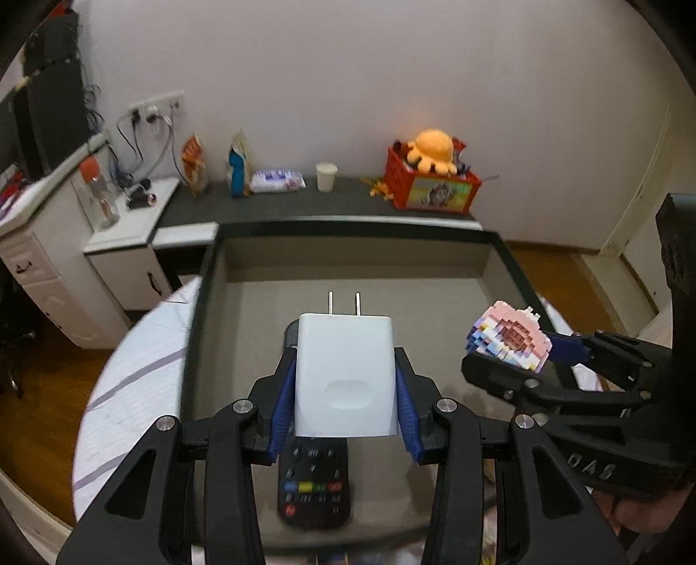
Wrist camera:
### Between the spot at pixel x=484, y=161 and the spot at pixel x=416, y=354, which is nearer the lens? Tell me briefly.
The spot at pixel x=416, y=354 is nearer the lens.

### How much more depth does the spot at pixel x=468, y=244 have than the spot at pixel x=389, y=346? Tell me briefly.
6.0 in farther.

### What depth would a depth sensor at the camera report for the spot at pixel x=295, y=368? Tell me briefly.
Somewhere near 4.0 in.

### From where this photo was taken, how far away is the spot at pixel x=203, y=380? Tell me briefly.
I'd say 5.9 in.

### Give me the depth of the spot at pixel x=445, y=81. Tell me briefly.
29.1 in.

### Judging from the image, how far is the spot at pixel x=468, y=244 from the spot at pixel x=389, y=346? Tell me briefly.
It's about 8.0 in.

